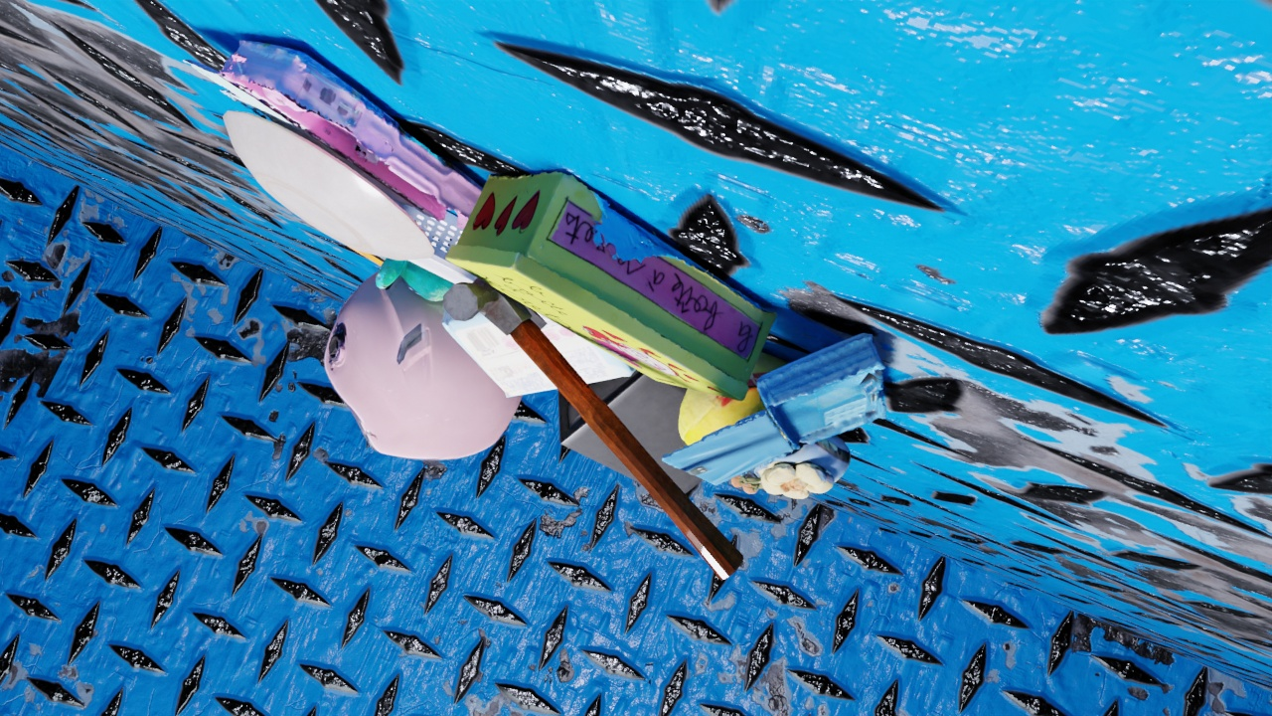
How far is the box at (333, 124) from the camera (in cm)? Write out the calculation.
Edges: (229, 56), (475, 203)
True size ≈ 21.3 cm
Apparent size = √((475 - 229)² + (203 - 56)²) = 287 px
Focal length ≈ 910 px
Distance = focal length · true size / apparent size = 910 · 21.3 / 287 = 67.5 cm
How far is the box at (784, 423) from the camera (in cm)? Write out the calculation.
Edges: (663, 460), (885, 367)
True size ≈ 19.6 cm
Apparent size = √((885 - 663)² + (460 - 367)²) = 241 px
Distance = focal length · true size / apparent size = 910 · 19.6 / 241 = 74.0 cm
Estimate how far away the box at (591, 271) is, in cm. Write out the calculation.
Edges: (478, 198), (755, 365)
True size ≈ 24.0 cm
Apparent size = √((755 - 478)² + (365 - 198)²) = 323 px
Distance = focal length · true size / apparent size = 910 · 24.0 / 323 = 67.6 cm
